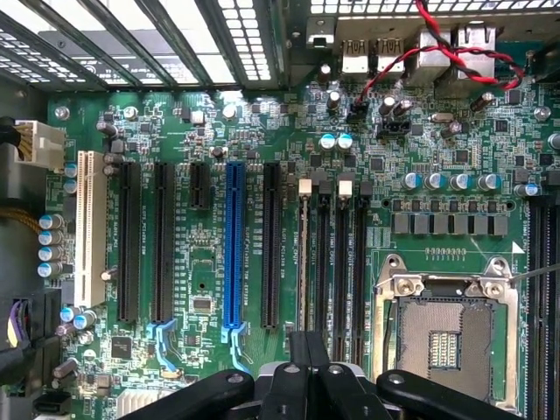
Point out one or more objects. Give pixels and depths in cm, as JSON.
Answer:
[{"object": "CPU socket", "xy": [446, 336], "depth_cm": 18.7}]

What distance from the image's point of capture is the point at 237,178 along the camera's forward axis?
0.19m

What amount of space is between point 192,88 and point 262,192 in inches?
2.84

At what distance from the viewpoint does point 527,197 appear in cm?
18.4

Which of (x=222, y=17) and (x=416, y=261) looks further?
(x=416, y=261)

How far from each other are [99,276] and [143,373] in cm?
6.2

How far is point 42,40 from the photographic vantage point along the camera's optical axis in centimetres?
14.6

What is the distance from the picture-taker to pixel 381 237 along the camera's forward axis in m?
0.19

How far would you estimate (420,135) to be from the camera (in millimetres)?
189

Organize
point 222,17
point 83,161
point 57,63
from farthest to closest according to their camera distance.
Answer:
point 83,161 → point 57,63 → point 222,17

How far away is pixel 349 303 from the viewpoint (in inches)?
7.48

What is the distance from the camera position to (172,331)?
0.20 m

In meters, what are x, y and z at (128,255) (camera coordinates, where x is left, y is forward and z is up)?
(0.084, 0.191, -0.023)

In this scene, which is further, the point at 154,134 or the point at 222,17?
the point at 154,134

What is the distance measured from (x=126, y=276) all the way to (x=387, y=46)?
0.18 meters

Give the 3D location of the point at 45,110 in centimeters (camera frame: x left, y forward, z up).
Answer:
(14.0, 20.4, 6.2)

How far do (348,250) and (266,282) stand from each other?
48 millimetres

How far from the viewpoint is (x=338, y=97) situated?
18.1 centimetres
